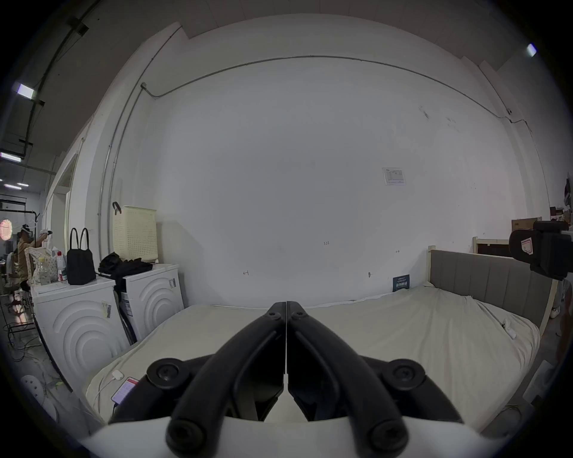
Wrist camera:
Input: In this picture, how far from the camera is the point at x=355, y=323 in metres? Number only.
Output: 0.83
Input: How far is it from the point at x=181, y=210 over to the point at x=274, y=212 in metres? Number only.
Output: 0.90
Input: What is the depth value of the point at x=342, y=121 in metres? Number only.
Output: 1.29
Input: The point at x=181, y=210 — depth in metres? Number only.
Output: 1.39
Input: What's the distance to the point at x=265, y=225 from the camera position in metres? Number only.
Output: 1.31
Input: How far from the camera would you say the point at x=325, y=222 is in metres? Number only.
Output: 1.27
